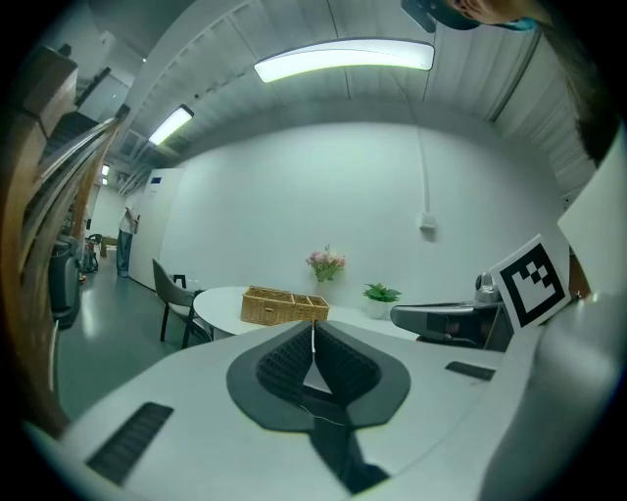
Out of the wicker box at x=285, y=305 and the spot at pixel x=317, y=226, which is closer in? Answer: the wicker box at x=285, y=305
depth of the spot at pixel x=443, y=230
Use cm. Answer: 77.9 cm
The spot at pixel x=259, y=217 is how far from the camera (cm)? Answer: 117.9 cm
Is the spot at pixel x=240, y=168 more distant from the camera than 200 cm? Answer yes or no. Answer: no
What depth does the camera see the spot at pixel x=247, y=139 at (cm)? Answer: 139.1 cm
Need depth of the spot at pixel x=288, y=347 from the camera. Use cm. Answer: 7.7 cm
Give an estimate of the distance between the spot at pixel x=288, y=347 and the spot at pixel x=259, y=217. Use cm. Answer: 123.0 cm
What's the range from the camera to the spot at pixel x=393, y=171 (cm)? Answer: 90.7 cm
